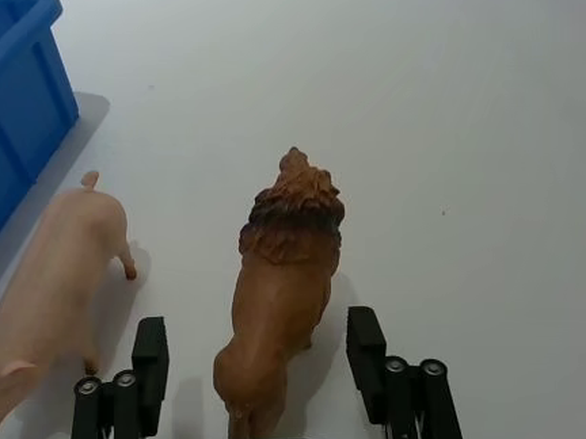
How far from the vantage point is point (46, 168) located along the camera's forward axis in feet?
0.899

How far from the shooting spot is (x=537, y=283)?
23.1cm

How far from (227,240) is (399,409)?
0.400 ft

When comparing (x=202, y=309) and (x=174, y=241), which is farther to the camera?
(x=174, y=241)

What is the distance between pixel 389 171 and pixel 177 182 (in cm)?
10.8

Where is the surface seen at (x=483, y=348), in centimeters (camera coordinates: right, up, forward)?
(7.2, -4.9, 21.3)

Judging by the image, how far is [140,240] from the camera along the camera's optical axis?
24.5 cm

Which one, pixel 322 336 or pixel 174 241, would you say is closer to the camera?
pixel 322 336

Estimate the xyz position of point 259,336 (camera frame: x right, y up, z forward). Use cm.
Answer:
(-1.0, -3.5, 16.0)

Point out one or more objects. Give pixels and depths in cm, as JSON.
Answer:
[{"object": "brown lion doll", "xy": [280, 275], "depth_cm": 16.8}, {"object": "pale pink pig doll", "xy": [54, 289], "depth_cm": 17.5}]

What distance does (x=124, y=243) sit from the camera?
212 millimetres

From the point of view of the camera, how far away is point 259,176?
0.272 m

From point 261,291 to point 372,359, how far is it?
0.038 metres

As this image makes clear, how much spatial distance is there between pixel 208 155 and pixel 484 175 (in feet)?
0.461

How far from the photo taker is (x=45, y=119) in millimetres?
266

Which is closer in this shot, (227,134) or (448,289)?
(448,289)

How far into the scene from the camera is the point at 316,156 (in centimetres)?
28.1

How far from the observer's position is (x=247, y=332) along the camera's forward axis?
161mm
